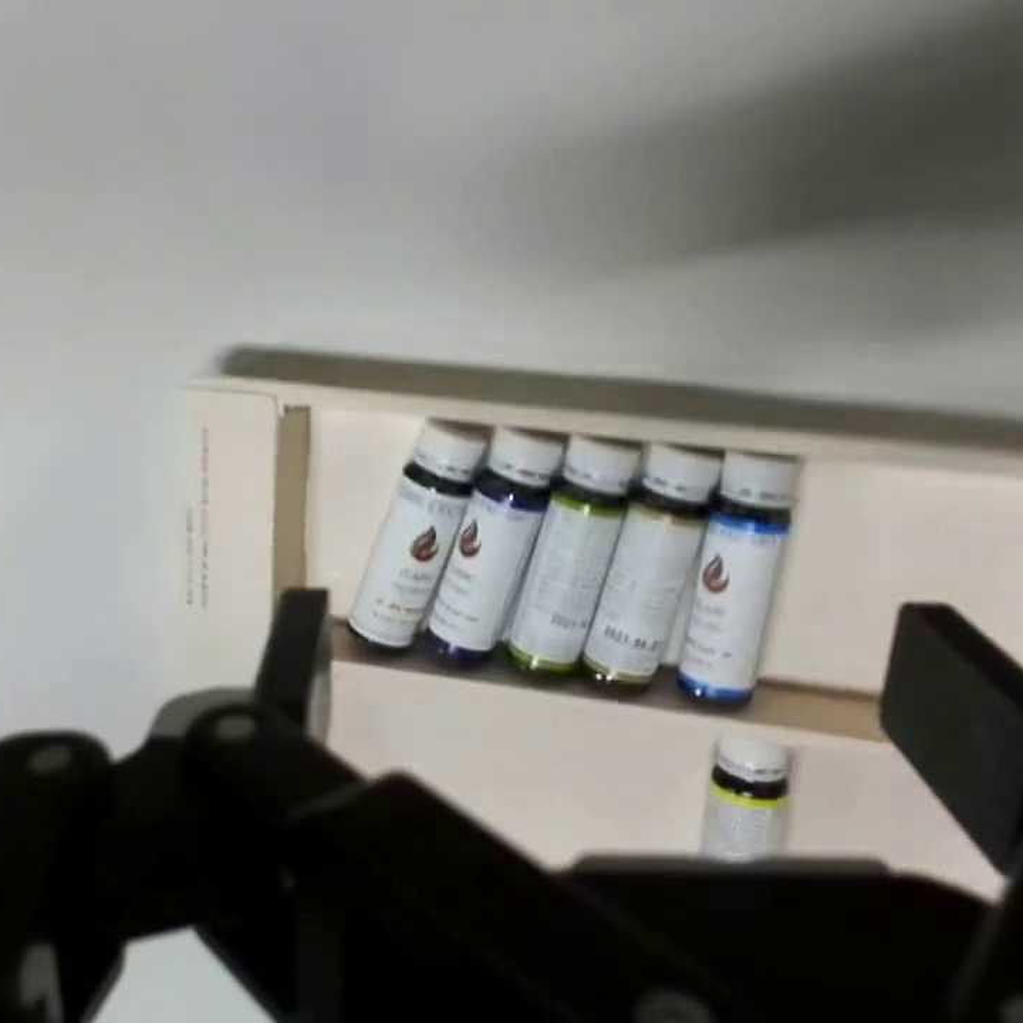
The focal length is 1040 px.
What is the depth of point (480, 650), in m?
0.342
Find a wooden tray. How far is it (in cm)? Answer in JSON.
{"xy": [952, 553], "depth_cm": 31.7}
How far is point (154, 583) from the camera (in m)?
0.388
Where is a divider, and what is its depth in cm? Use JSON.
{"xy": [833, 711], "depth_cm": 33.0}
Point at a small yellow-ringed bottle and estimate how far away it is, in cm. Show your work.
Position in the image: (748, 804)
Edges: (706, 795), (787, 805)
Span in the image = √((787 − 706)² + (805 − 795)²) = 82 px
True span ≈ 2.5 cm
Depth = focal length × true span ÷ span in the image = 1040 × 2.5 ÷ 82 = 31.7 cm
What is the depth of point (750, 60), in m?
0.302
